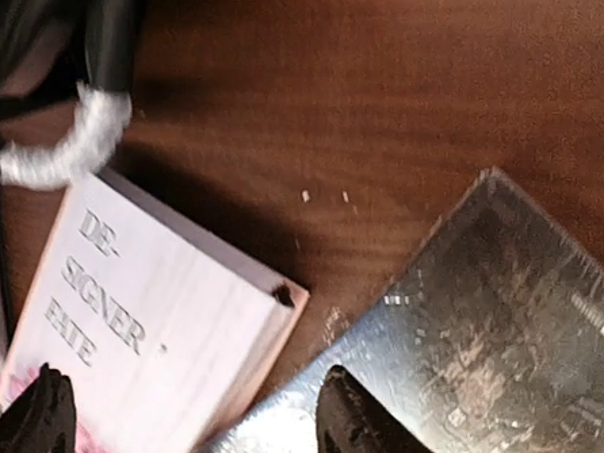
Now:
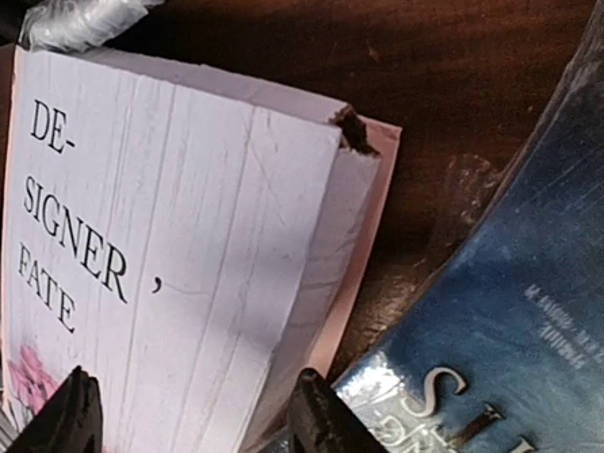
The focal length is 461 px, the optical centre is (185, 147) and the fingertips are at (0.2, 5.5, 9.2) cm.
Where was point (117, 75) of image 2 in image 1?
[162, 228]
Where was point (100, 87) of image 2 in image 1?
[148, 229]
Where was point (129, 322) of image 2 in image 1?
[137, 367]
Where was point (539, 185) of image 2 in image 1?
[361, 334]
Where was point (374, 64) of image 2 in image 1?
[297, 251]
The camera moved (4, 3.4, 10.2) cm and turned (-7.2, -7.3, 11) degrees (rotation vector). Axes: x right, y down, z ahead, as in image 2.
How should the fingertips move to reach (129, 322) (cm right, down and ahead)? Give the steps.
Match in image 1: (137, 367)
Lens distortion: noticeable, but triangulation still works here
Without the rotation = (137, 367) rotated by (7.2, 7.3, -11) degrees = (232, 299)
Shift in x = 232 − 129 = 103 px
Pixels from centre = 232 − 185 = 47 px
Depth = (focal length × move right − pixels from centre × move ahead) / shift = (461 × 4 − 47 × 10.2) / 103 = (1844 − 479.4) / 103 = 1364.6 / 103 = 13.2 cm
Right of the camera ≈ -1.7 cm
Down from the camera ≈ 5.3 cm
Offset = (right, down, depth) − fingertips = (-1.7, 5.3, 13.2) − (0.2, 5.5, 9.2) = (-1.9, -0.2, 4.0) cm
Would the fingertips close on that exact spot? no
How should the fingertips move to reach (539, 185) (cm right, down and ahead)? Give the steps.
Match in image 1: (361, 334)
Lens distortion: too large to triangulate
Depth ≈ 7.3 cm
Right of the camera ≈ 7.1 cm
Down from the camera ≈ 0.8 cm
Offset = (right, down, depth) − fingertips = (7.1, 0.8, 7.3) − (0.2, 5.5, 9.2) = (6.9, -4.7, -1.9) cm
Would the fingertips close on that exact spot? no
